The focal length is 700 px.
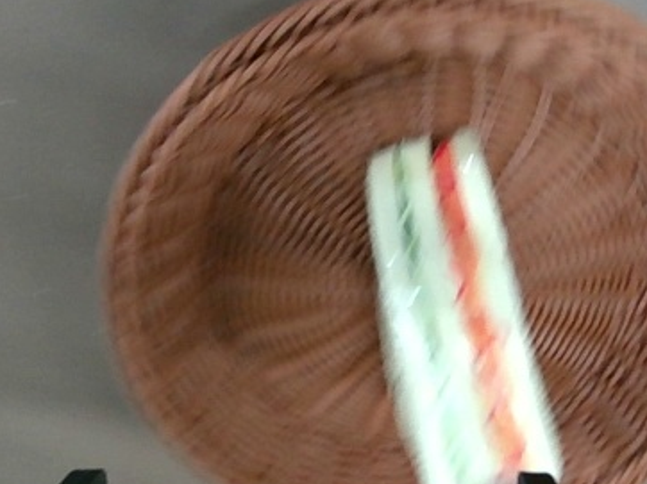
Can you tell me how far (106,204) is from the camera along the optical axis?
0.35 m

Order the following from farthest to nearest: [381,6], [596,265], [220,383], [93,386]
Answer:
[93,386] > [220,383] > [596,265] > [381,6]

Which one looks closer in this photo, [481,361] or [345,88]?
[481,361]

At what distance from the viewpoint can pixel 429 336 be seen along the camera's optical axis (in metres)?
0.27

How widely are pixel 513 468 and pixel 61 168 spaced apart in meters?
0.24

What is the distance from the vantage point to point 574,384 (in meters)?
0.36

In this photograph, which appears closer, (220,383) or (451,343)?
(451,343)

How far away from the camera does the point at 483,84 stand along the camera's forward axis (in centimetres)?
29.9

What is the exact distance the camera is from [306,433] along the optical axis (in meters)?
0.38

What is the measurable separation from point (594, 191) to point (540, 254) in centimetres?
3.9

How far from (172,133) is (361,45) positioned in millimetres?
81

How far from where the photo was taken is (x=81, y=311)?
37.5cm

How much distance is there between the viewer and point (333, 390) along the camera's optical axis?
0.37 meters

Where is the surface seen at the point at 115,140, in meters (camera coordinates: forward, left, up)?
(0.332, 0.097, 0.047)

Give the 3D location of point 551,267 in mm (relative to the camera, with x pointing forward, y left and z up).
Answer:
(337, -113, -12)

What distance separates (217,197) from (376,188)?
0.253 ft

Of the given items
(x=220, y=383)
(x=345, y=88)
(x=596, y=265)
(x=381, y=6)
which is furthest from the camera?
(x=220, y=383)

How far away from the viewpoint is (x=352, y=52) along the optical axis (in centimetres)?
27.7

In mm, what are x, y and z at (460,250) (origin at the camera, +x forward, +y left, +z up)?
(273, -55, -4)

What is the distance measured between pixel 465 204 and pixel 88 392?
24.6cm

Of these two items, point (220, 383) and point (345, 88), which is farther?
point (220, 383)

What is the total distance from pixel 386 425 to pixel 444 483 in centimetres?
12.9

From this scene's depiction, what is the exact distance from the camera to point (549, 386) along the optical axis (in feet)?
1.20
